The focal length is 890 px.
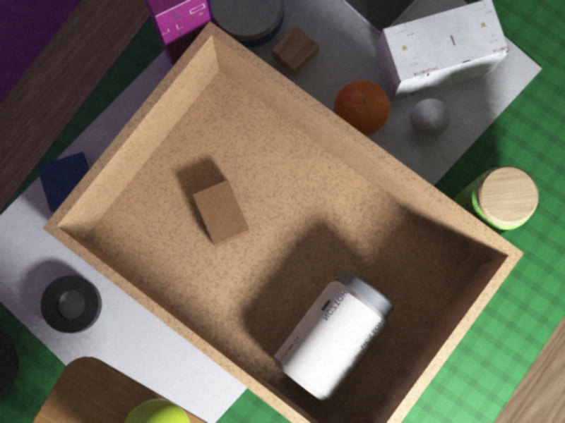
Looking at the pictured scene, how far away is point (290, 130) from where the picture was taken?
0.987 metres

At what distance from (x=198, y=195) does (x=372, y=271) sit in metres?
0.204

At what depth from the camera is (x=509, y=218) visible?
0.844 metres

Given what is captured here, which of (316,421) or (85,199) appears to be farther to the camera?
(316,421)

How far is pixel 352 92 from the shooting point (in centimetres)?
94.2

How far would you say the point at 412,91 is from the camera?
3.201 feet

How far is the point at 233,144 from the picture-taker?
3.228ft

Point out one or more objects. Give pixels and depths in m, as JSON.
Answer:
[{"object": "box", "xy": [441, 49], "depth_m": 0.925}, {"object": "block", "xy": [294, 51], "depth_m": 0.975}]

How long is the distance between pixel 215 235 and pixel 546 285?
0.364m

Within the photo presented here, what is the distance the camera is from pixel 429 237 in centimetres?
97.1

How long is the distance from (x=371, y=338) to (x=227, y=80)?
327 mm

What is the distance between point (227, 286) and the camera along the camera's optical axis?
0.962 metres

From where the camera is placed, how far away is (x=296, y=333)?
2.962 feet

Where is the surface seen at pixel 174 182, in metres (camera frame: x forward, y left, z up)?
(0.977, 0.118, 0.032)

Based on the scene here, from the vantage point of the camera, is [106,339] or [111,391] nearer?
[111,391]

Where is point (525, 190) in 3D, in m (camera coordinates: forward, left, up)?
(0.848, -0.232, 0.020)

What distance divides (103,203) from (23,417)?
0.243 m

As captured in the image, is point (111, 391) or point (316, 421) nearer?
point (111, 391)
